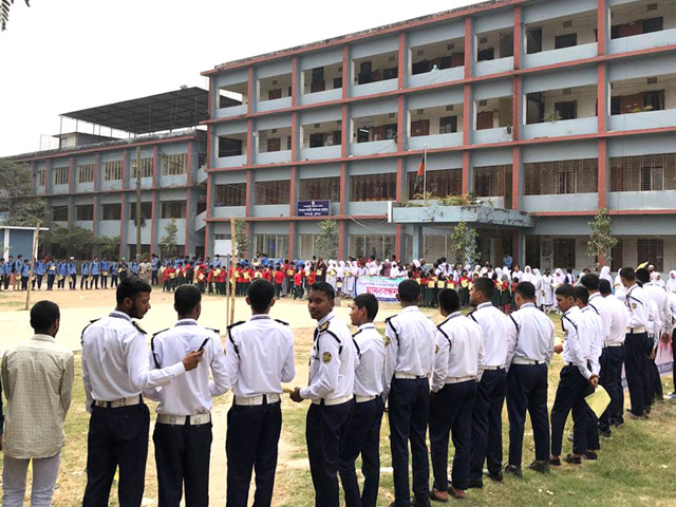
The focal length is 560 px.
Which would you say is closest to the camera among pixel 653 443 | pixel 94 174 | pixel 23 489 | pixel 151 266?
pixel 23 489

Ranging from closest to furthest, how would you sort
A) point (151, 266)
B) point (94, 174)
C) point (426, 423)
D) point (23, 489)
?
point (23, 489)
point (426, 423)
point (151, 266)
point (94, 174)

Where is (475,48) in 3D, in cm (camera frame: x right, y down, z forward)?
(677, -1010, 2763)

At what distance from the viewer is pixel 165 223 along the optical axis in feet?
129

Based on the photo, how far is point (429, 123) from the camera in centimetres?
3095

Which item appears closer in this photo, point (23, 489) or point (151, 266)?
point (23, 489)

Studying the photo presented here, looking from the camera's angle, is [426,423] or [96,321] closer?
[96,321]

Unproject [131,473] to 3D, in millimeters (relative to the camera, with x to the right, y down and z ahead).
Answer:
(-1411, 1505, 3814)

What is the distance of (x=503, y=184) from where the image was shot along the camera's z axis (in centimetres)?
2725

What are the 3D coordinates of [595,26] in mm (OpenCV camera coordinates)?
(11963, -10541, 26216)

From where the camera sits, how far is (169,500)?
12.6 feet

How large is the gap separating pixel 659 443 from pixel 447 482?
3.20 m

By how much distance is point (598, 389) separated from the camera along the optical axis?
5879mm

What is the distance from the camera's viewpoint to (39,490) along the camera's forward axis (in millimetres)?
3764

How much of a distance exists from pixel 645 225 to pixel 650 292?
1860 centimetres

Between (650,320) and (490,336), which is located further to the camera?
(650,320)

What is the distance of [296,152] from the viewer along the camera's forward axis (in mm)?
33318

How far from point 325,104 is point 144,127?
65.7ft

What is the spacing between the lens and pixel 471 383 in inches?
201

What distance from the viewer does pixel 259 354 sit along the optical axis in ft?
13.3

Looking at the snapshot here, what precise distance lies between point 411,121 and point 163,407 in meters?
29.1

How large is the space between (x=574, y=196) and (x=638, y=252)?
3.69 meters

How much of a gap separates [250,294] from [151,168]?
1521 inches
